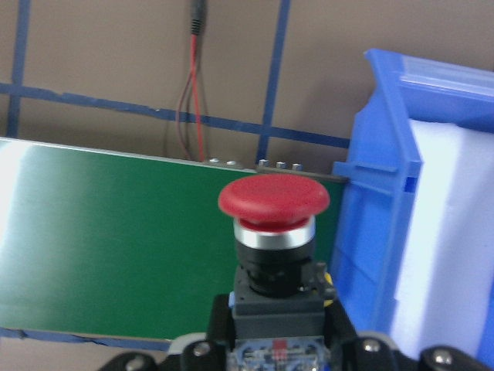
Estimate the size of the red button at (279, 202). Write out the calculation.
Real span ≈ 4.3 cm
Endpoints: (218, 202), (329, 202)
Span in pixels = 329 − 218 = 111 px
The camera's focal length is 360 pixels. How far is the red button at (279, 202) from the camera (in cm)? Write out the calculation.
Depth = focal length × real span / span in pixels = 360 × 4.3 / 111 = 13.9 cm
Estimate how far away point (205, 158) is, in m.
0.356
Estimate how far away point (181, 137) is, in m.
0.351
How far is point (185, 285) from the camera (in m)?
0.296
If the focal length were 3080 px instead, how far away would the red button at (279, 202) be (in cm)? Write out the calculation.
Depth = focal length × real span / span in pixels = 3080 × 4.3 / 111 = 119.3 cm
